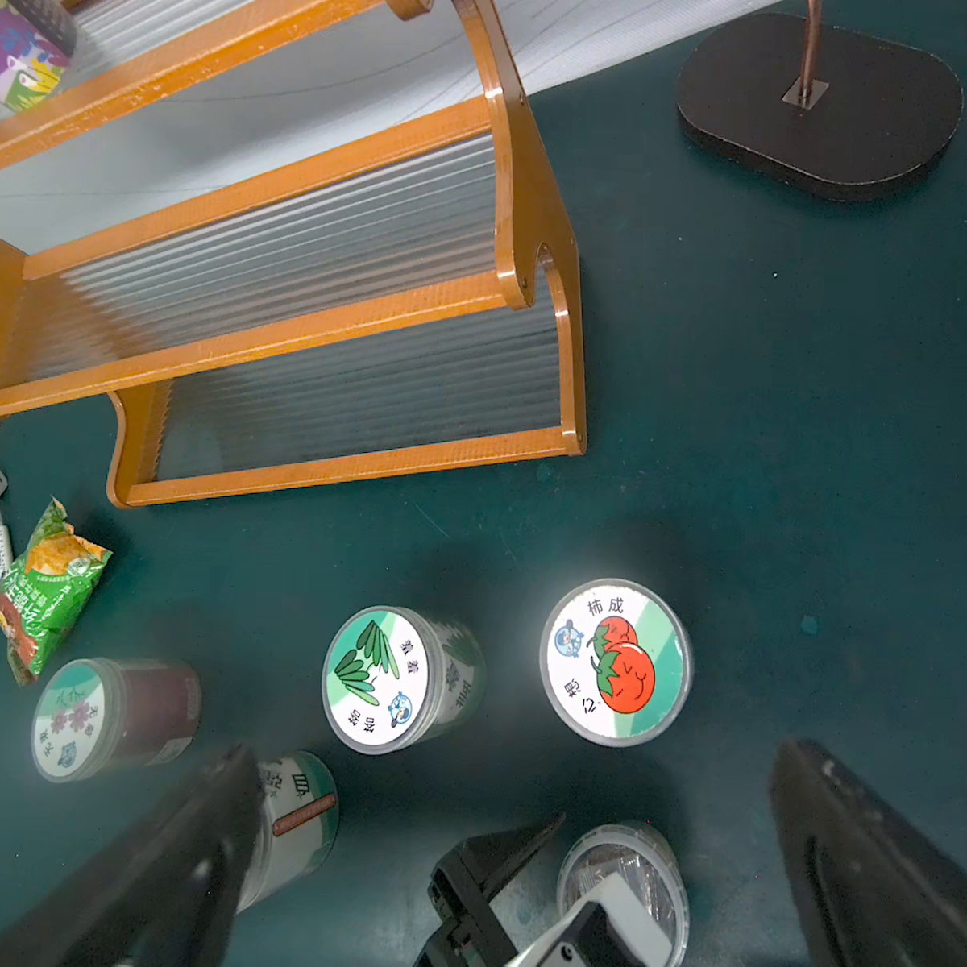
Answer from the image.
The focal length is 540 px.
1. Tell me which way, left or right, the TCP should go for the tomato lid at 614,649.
Right.
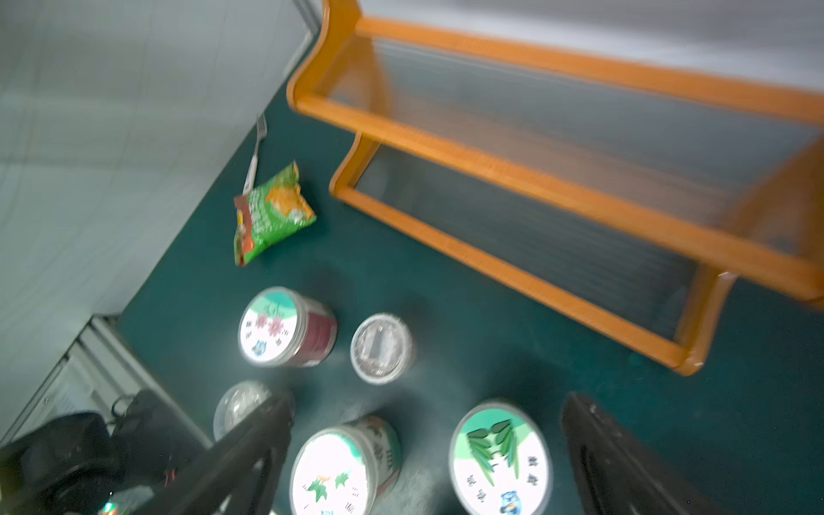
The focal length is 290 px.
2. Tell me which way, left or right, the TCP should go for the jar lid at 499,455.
Right.
